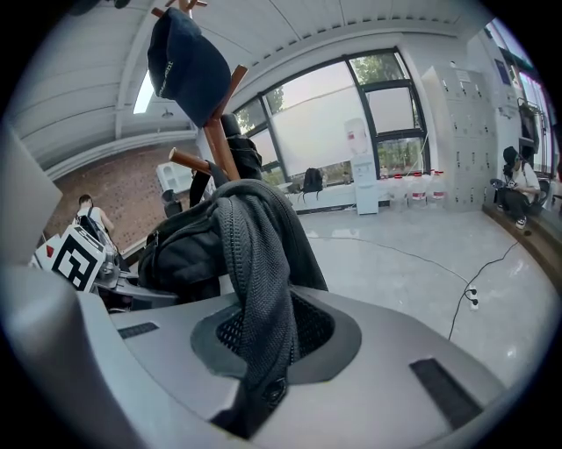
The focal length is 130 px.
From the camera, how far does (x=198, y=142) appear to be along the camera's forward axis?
105.78 inches

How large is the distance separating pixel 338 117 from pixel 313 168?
0.961 meters

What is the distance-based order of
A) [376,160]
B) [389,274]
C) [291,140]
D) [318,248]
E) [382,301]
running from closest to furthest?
[382,301] → [389,274] → [318,248] → [376,160] → [291,140]

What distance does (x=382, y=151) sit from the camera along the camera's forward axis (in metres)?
1.639

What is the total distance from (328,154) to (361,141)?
2.313ft

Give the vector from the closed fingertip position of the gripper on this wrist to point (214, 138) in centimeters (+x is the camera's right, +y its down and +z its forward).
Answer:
(-10.4, -19.4, 8.2)

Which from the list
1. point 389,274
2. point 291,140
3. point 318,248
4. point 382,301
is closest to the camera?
point 382,301

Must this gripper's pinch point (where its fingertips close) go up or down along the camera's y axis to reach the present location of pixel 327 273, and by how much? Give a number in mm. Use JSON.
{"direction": "down", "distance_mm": 378}

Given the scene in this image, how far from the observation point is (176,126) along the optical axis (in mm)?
2208

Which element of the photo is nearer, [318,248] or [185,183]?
[318,248]

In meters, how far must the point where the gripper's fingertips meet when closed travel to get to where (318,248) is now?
1.390

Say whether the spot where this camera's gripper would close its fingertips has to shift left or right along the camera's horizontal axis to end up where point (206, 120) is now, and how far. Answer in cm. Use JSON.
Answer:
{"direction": "left", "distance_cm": 11.2}

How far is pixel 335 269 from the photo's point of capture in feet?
3.426

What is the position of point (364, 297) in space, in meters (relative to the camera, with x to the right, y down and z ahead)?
(0.552, 0.497, 0.716)

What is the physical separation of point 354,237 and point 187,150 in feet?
12.359

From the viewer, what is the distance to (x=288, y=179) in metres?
2.556

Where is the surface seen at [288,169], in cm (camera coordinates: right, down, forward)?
(15.0, -102.4, 247.5)

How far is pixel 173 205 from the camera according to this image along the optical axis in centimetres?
132.6

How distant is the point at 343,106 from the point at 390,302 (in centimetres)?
255.8

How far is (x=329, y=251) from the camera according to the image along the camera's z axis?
129.6cm

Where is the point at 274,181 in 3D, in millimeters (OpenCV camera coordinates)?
(-135, -857, 2745)

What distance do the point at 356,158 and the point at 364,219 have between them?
814 mm

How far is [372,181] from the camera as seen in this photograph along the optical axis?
1492mm

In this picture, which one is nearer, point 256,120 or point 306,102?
point 306,102

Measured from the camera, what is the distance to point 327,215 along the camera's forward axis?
208.5 centimetres

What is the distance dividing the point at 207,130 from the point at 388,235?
160.8 centimetres

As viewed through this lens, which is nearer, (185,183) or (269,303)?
(269,303)
